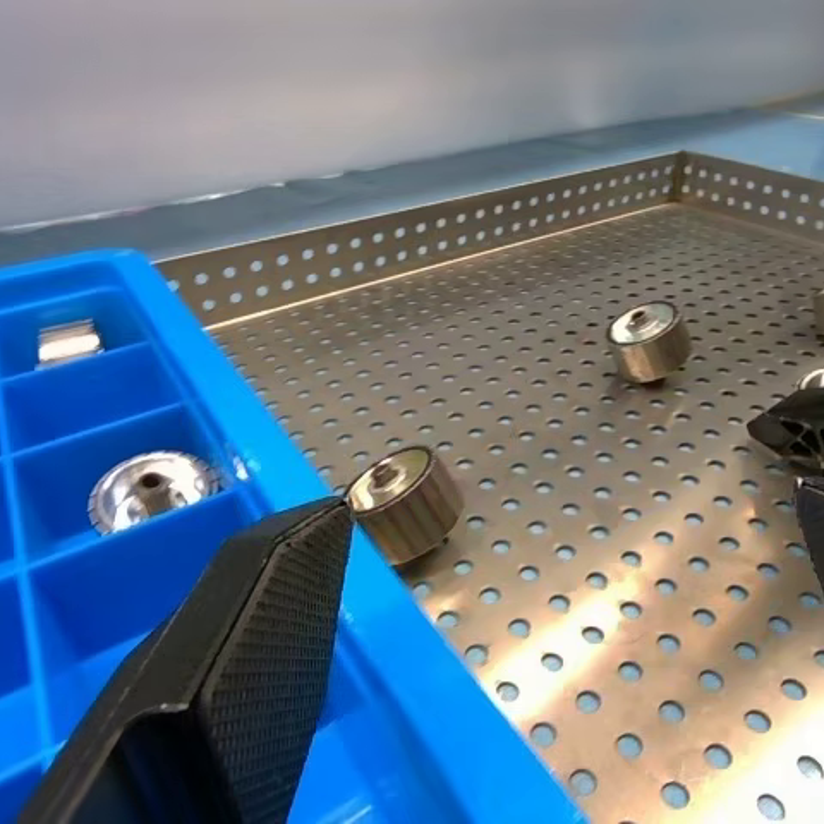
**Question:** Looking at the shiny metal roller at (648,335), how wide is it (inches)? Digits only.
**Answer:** 1.4

